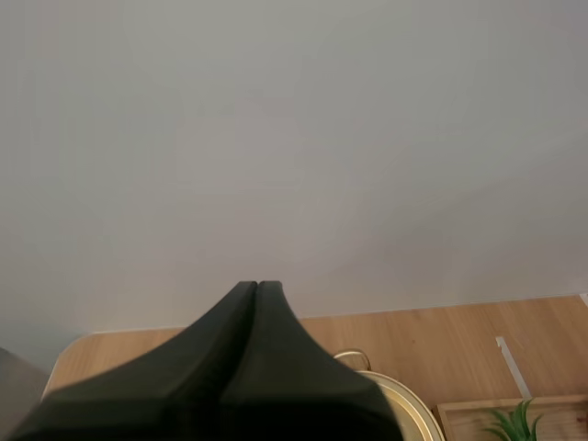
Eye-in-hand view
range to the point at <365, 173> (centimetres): 36.2
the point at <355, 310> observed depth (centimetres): 56.9
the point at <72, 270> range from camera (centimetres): 44.0
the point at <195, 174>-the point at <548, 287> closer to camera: point at <195, 174>
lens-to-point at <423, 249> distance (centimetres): 46.1
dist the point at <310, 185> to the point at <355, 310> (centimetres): 28.1
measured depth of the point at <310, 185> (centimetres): 36.8
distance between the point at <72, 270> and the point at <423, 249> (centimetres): 44.3
